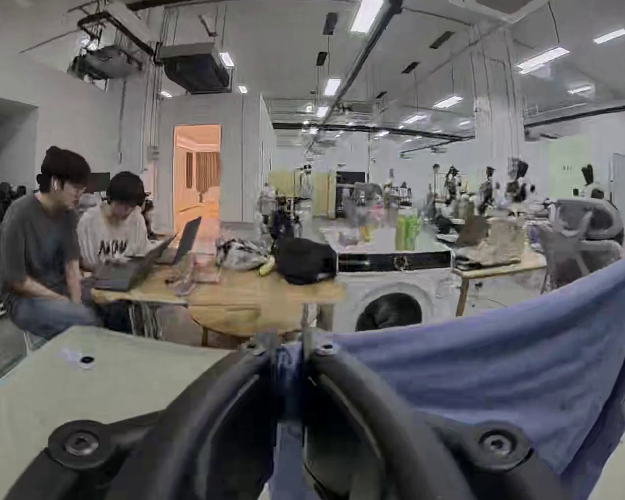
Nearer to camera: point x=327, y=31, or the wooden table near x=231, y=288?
The wooden table near x=231, y=288.
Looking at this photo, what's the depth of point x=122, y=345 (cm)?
Close to 82.2cm.
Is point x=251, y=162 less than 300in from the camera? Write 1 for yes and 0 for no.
1
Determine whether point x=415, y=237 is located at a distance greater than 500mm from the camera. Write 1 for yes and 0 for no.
1
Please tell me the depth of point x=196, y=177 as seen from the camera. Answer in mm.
Looks like 5771mm.
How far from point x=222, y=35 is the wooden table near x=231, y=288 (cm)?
Roughly 731.8cm.
